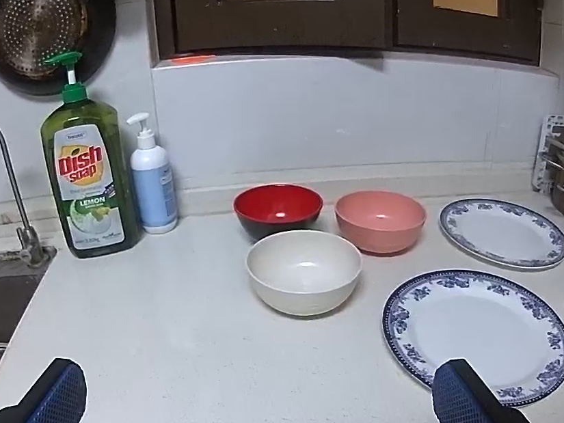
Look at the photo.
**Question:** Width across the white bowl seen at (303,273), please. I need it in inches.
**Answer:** Probably around 4.8 inches.

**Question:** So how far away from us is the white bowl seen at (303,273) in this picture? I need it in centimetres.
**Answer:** Somewhere near 49.1 centimetres.

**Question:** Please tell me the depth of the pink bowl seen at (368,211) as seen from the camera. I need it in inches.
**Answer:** I'd estimate 23.0 inches.

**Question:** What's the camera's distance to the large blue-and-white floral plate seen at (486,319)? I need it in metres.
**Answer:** That's 0.404 metres.

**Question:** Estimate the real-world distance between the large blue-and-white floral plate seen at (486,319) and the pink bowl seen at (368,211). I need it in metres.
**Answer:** About 0.240 metres.

